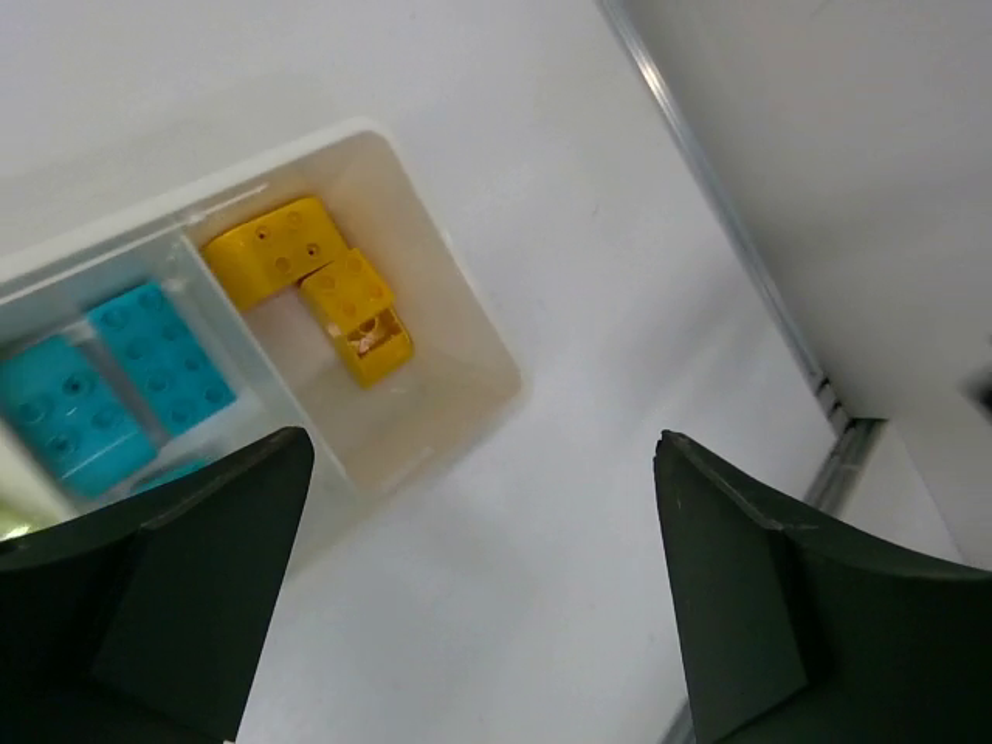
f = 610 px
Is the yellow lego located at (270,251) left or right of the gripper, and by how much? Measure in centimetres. 9.6 left
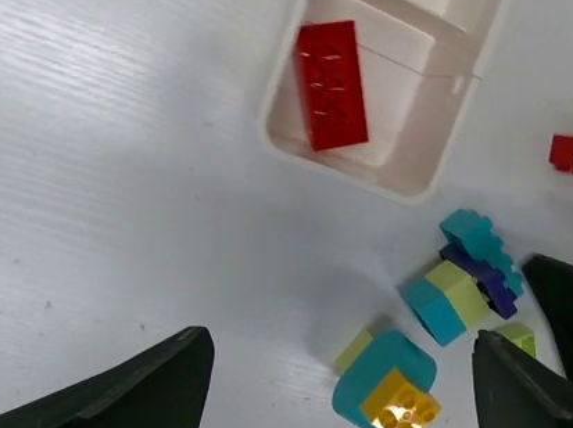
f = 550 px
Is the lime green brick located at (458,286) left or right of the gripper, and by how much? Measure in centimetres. 6.6 right
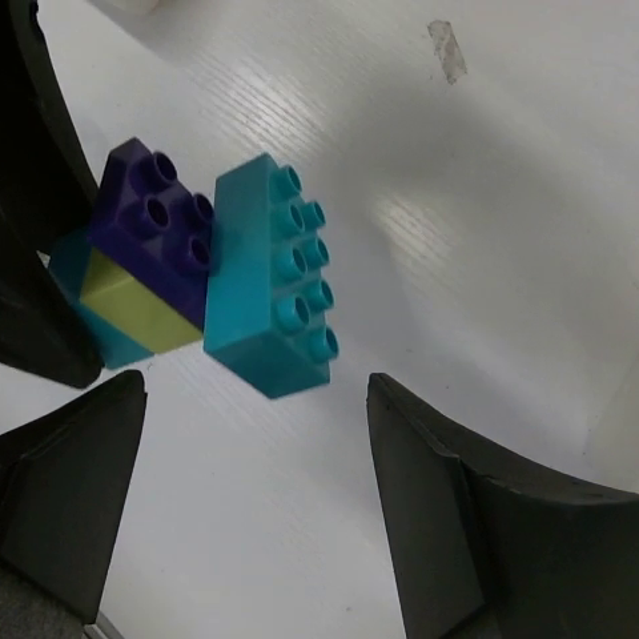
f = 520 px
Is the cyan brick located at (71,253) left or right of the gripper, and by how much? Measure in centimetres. 5.1 left
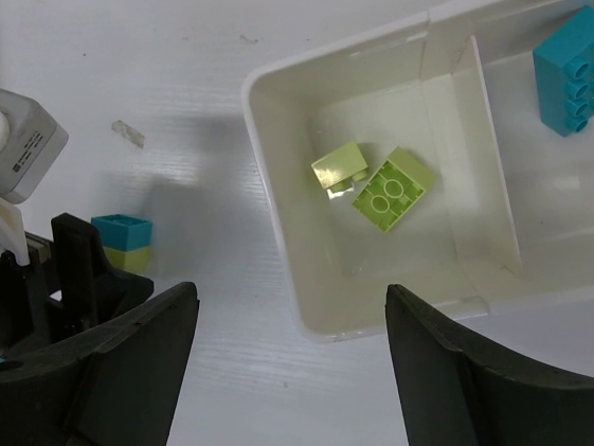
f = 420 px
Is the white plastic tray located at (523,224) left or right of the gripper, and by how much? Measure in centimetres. 14.9 right
